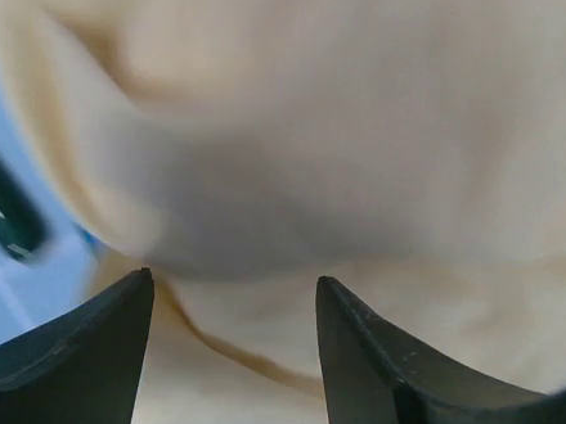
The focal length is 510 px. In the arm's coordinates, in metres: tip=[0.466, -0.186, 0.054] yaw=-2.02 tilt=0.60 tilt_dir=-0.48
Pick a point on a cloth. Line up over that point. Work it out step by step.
Cloth: at (410, 107)
Where the gripper would land: (235, 251)
Gap right in the image ≈ 0.058 m
Gap up in the image ≈ 0.050 m
Image right, in the arm's axes = (cos(yaw), sin(yaw)) = (cos(-2.02), sin(-2.02)) = (-0.434, -0.901)
Image up, in the arm's axes = (-sin(yaw), cos(yaw)) = (0.901, -0.434)
Move = gap right · image right + gap up · image up = 0.058 · (-0.434, -0.901) + 0.050 · (0.901, -0.434) = (0.020, -0.074) m
New position = tip + move = (0.466, -0.186) + (0.020, -0.074) = (0.486, -0.260) m
Distance to move = √(0.020² + (-0.074)²) = 0.077 m
Lined up already (within 0.02 m)? 0.077 ≥ 0.02, so no
